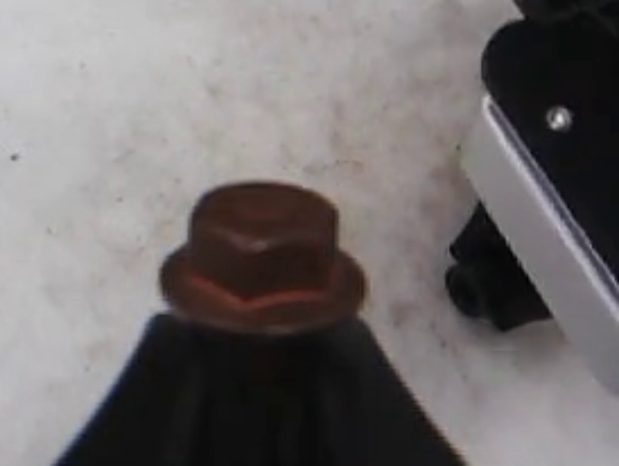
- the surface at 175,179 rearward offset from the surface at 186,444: 27.5 cm.
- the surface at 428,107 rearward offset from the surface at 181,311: 30.3 cm.
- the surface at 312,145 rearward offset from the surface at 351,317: 28.2 cm.
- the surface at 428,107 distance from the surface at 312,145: 4.9 cm.
